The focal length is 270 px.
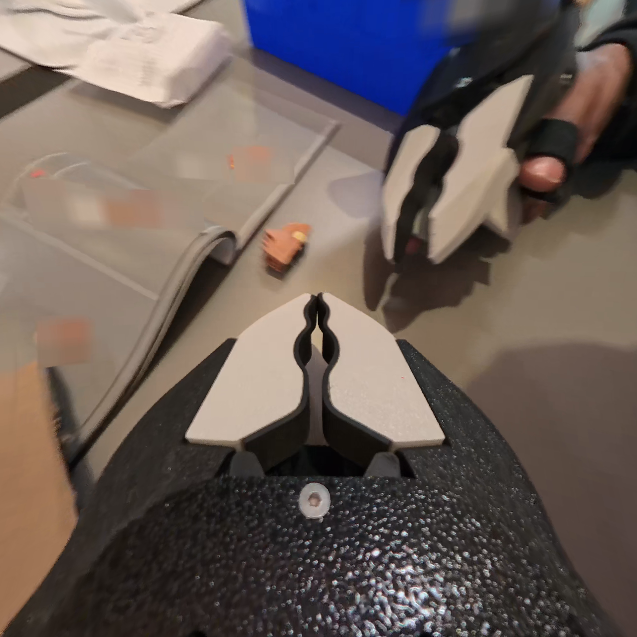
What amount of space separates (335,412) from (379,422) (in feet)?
0.037

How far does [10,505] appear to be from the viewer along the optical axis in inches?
5.04

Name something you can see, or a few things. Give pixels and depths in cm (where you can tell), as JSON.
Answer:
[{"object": "open grey booklet", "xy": [138, 224]}, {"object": "grey table", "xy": [482, 293], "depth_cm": 21.2}, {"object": "blue box", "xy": [344, 44], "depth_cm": 26.8}]

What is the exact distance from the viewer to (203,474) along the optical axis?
56 mm

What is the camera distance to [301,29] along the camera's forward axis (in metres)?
0.273

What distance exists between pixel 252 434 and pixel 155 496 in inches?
0.84

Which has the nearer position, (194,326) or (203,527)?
(203,527)

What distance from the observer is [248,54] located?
306 mm

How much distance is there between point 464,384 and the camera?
182mm

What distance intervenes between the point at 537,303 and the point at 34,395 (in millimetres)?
334

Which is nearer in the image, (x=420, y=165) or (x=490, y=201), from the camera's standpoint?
(x=490, y=201)

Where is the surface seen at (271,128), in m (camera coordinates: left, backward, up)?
(0.046, -0.260, 0.185)

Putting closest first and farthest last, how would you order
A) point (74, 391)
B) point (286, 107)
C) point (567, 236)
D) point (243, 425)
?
1. point (243, 425)
2. point (74, 391)
3. point (567, 236)
4. point (286, 107)

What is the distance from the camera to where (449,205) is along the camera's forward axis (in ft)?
0.425

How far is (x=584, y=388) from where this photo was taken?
188 millimetres

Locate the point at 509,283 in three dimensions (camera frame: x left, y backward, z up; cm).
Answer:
(-15.6, -21.8, 2.9)

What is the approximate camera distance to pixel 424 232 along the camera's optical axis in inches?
7.16

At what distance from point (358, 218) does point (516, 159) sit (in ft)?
0.394
